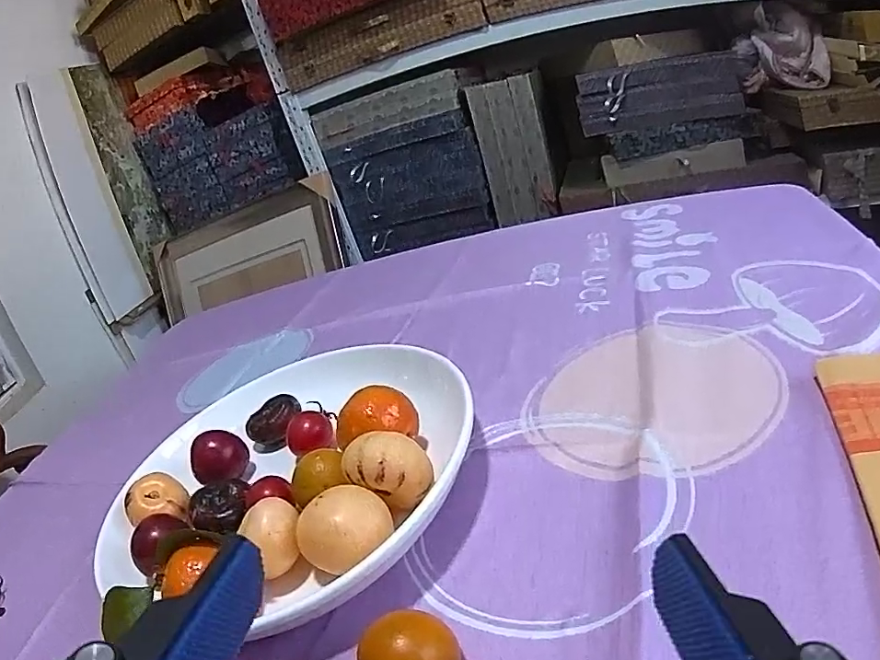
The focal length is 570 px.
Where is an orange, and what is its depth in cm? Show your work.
Location: (375, 409)
Edge pixels: (337, 422), (413, 406)
Size in pixels = sqrt((413 - 337)**2 + (422 - 406)**2) = 78 px
Physical size ~ 4.3 cm
Distance = focal length * physical size / size in pixels = 570 * 4.3 / 78 = 31.4 cm
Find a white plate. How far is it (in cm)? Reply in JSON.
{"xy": [431, 380], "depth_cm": 36.1}
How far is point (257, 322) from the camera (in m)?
0.704
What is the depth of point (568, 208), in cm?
133.5
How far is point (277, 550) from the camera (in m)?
0.257
